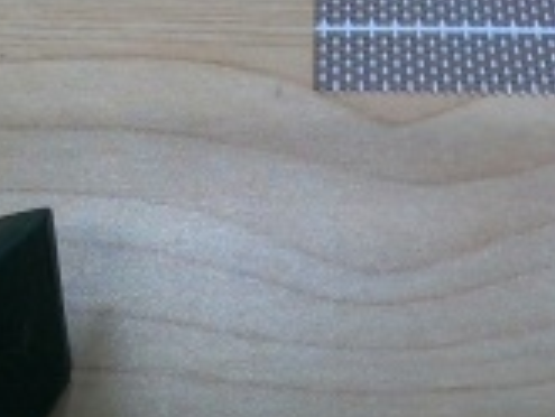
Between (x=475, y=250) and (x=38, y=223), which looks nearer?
(x=38, y=223)

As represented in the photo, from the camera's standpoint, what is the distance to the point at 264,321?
0.344 feet

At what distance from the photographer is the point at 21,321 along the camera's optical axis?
80mm

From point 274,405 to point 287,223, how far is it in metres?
0.027

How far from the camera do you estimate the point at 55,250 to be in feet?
0.288

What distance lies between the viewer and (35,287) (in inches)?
3.26

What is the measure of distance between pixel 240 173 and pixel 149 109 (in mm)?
19

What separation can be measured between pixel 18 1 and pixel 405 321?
3.46 inches

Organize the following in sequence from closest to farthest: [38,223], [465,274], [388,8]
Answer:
[38,223] < [465,274] < [388,8]

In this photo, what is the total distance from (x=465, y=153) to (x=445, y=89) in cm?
1.2

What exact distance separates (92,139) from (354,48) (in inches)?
1.79

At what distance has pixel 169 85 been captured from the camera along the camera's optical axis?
0.404 feet

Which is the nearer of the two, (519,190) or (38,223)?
(38,223)

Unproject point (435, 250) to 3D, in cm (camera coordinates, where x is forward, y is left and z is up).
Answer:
(10.7, -2.4, -0.6)

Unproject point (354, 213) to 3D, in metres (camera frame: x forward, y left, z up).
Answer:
(0.111, -0.012, -0.001)

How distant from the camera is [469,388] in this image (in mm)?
99

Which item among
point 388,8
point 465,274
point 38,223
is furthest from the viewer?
point 388,8

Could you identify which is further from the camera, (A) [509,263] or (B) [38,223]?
(A) [509,263]

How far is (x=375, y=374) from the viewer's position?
10.0 centimetres

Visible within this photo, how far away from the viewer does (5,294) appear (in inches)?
3.04

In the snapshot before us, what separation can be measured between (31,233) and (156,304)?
0.030 meters

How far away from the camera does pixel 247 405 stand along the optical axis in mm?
100

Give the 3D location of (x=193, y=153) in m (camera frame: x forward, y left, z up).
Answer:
(0.117, 0.013, 0.009)
